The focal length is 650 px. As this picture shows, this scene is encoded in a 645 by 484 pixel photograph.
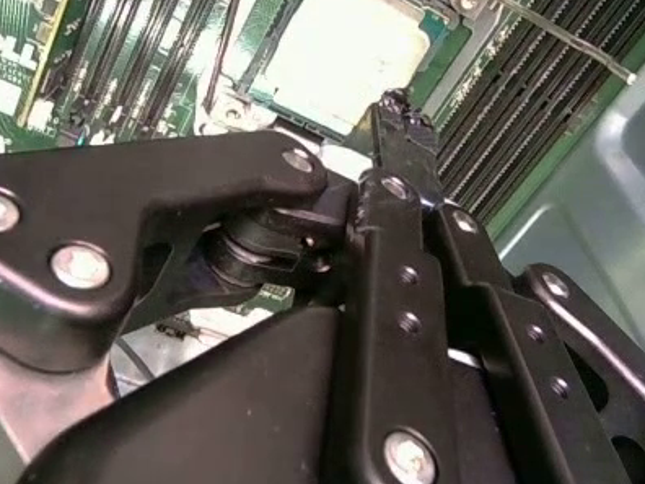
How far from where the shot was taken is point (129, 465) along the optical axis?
0.059 meters

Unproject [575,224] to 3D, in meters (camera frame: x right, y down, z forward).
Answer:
(0.087, -0.006, 0.217)

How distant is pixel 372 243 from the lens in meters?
0.099

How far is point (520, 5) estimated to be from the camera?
0.196m

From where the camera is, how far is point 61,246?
71mm

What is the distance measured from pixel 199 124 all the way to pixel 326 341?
0.150 m

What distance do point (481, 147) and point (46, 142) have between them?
0.500 feet

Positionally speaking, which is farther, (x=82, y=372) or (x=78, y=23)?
(x=78, y=23)

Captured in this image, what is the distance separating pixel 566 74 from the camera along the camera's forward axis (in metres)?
0.208

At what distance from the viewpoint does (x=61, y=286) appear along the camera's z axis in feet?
0.219

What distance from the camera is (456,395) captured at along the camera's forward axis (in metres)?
0.088

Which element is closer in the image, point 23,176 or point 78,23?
point 23,176

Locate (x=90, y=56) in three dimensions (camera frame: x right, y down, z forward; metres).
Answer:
(-0.074, -0.059, 0.202)

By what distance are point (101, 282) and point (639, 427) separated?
3.32 inches

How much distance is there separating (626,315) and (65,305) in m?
0.164

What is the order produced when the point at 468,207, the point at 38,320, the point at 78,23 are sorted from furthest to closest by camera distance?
the point at 468,207 → the point at 78,23 → the point at 38,320

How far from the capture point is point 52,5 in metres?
0.195

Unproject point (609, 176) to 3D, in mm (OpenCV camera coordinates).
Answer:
(96, -22, 210)

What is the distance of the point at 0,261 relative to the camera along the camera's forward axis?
65 mm

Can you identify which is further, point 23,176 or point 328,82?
point 328,82

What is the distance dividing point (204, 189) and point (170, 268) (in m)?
0.016

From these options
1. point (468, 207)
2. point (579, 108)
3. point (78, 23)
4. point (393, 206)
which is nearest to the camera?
point (393, 206)

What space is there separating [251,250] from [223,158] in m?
0.017
